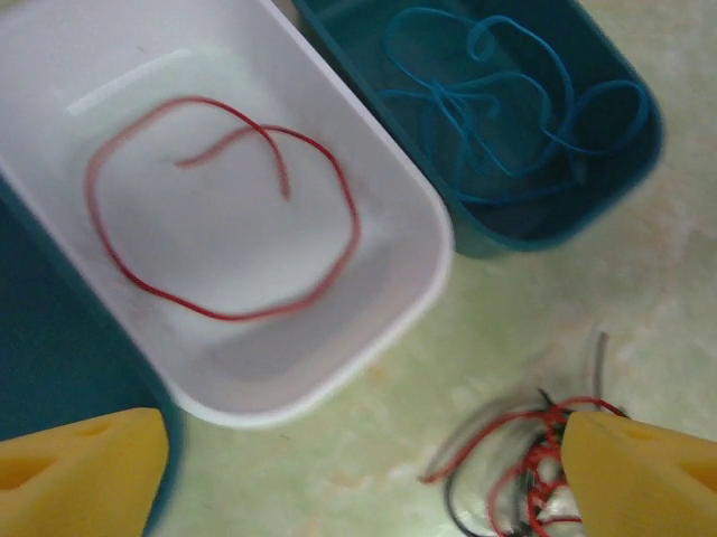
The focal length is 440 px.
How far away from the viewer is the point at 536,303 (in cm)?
30.1

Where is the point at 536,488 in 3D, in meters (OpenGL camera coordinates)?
(0.109, -0.136, -0.269)

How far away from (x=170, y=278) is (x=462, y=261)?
0.610ft

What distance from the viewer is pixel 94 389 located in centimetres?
23.6

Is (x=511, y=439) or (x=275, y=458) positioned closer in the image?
(x=275, y=458)

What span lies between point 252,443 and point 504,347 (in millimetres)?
168

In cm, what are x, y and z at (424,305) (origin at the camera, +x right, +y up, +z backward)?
(3.2, -1.9, -21.8)

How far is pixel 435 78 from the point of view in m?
0.326

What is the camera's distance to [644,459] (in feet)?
0.227

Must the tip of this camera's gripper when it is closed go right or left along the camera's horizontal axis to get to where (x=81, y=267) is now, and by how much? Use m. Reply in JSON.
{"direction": "left", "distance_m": 0.124}

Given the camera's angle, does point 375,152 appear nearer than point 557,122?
Yes

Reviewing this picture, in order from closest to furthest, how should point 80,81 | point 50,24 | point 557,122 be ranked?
point 50,24
point 80,81
point 557,122

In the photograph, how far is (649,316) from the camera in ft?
1.031

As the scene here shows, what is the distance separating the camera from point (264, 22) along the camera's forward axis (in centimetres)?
25.4

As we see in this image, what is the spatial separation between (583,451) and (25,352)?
10.62 inches

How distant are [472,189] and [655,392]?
0.189 meters

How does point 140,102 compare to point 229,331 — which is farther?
point 140,102

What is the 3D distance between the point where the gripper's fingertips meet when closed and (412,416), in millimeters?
186

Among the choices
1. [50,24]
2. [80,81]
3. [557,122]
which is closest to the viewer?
[50,24]

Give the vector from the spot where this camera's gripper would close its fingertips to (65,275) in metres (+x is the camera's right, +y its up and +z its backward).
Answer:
(-0.128, 0.026, -0.094)

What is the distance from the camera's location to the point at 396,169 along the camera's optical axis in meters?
0.241

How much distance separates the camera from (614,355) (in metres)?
0.302

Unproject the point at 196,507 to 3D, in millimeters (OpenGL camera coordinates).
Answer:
(-88, -130, -236)

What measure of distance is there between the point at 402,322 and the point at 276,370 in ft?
0.286

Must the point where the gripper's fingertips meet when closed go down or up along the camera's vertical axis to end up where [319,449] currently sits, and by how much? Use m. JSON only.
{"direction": "down", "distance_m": 0.075}

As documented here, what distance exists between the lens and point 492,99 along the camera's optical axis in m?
0.329

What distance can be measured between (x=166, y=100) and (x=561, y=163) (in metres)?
0.282
